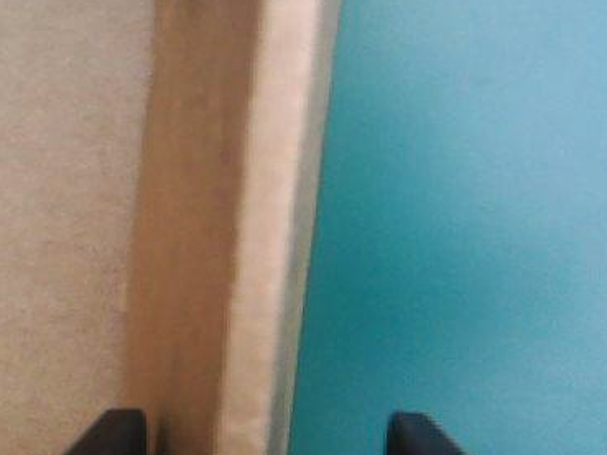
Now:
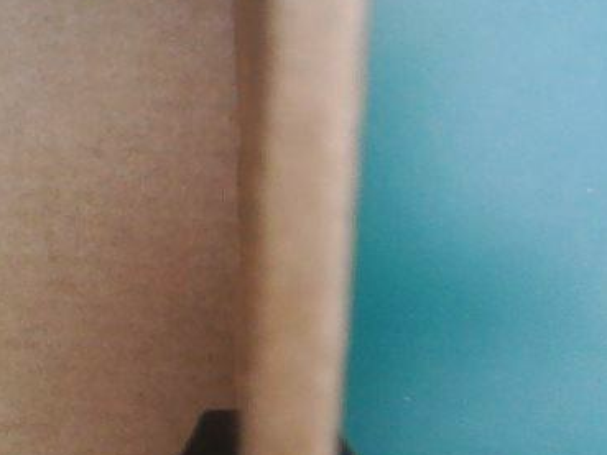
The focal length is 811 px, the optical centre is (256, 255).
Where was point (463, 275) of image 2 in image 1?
[571, 228]
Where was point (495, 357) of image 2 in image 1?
[596, 306]
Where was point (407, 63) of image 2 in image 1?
[532, 29]
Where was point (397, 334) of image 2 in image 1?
[505, 281]
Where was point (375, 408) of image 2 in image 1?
[480, 349]
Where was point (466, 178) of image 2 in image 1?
[580, 137]
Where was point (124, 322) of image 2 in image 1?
hidden
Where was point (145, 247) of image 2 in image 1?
hidden
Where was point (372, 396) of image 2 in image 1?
[477, 338]
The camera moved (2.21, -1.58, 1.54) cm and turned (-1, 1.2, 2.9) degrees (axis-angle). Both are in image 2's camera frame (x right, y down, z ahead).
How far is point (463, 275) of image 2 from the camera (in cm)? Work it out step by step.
Match in image 1: (571, 228)
Lens distortion: small
Corrected for the turn = (571, 228) rotated by (1, -1.2, -2.9) degrees = (550, 199)
Disparity in x = 550 - 463 = 87 px
Pixels from centre = 550 - 256 = 294 px
Depth = (focal length * move right - pixels from centre * move ahead) / disparity = (811 * 2.21 - 294 * 1.54) / 87 = (1792.31 - 452.76) / 87 = 1339.55 / 87 = 15.4 cm
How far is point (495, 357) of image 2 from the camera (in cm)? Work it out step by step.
Match in image 1: (596, 306)
Lens distortion: small
Corrected for the turn = (596, 306) rotated by (1, -1.2, -2.9) degrees = (578, 275)
Disparity in x = 578 - 495 = 83 px
Pixels from centre = 578 - 256 = 322 px
Depth = (focal length * move right - pixels from centre * move ahead) / disparity = (811 * 2.21 - 322 * 1.54) / 83 = (1792.31 - 495.88) / 83 = 1296.43 / 83 = 15.6 cm
